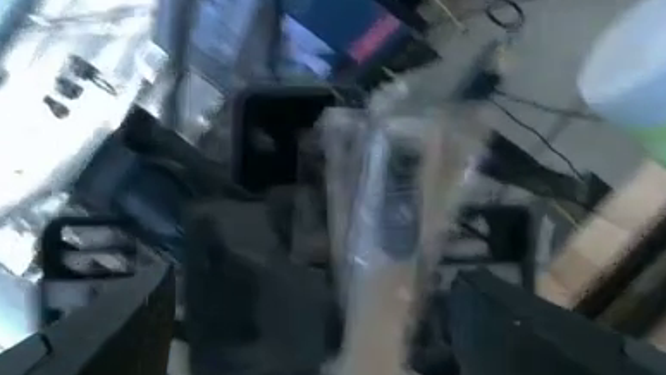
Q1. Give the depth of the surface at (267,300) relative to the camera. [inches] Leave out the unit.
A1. 6.1

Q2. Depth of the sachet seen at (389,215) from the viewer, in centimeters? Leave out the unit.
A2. 10.5

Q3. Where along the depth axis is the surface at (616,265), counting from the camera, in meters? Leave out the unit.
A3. 0.570

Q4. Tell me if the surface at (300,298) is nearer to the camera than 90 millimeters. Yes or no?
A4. No

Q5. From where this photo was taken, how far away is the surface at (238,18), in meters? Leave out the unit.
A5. 0.964

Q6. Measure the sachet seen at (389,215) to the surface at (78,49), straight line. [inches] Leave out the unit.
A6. 178.0

